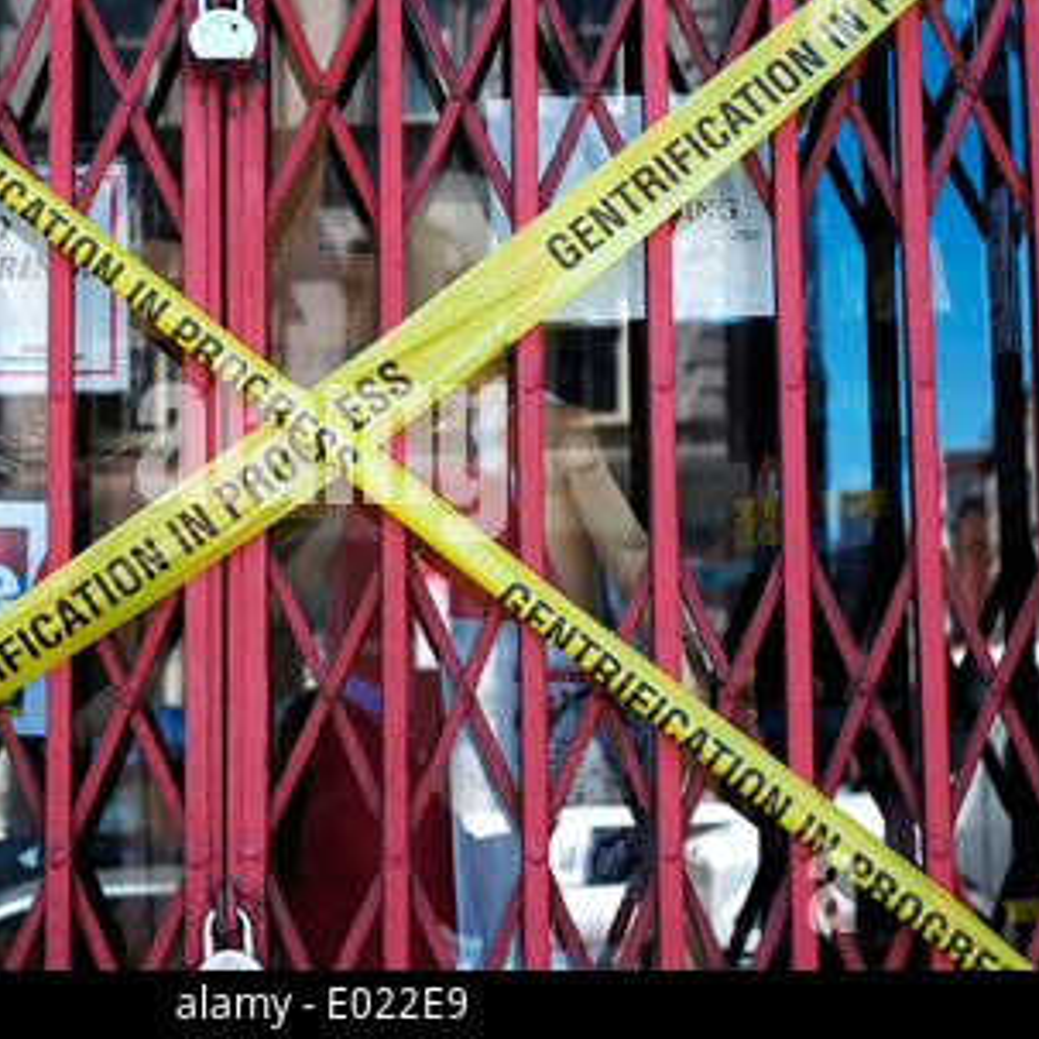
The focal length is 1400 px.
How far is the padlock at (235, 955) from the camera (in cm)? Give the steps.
Edge pixels: (197, 968), (264, 968)
Real span ≈ 15.2 cm
Apparent span = 264 - 197 = 67 px
Distance = focal length * real span / apparent span = 1400 * 15.2 / 67 = 317.6 cm
